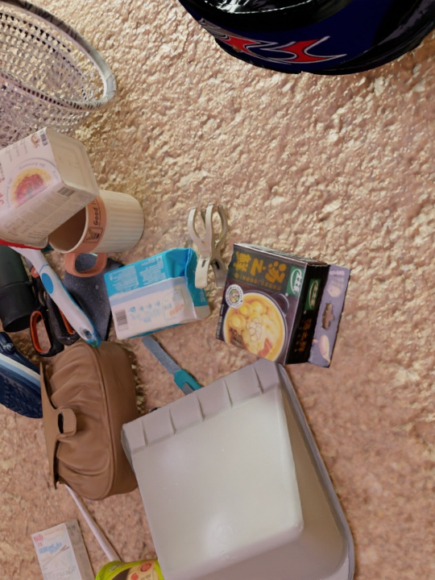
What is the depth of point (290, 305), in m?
0.78
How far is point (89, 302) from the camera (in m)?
1.01
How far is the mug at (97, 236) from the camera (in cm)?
94.8
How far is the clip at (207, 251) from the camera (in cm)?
86.8
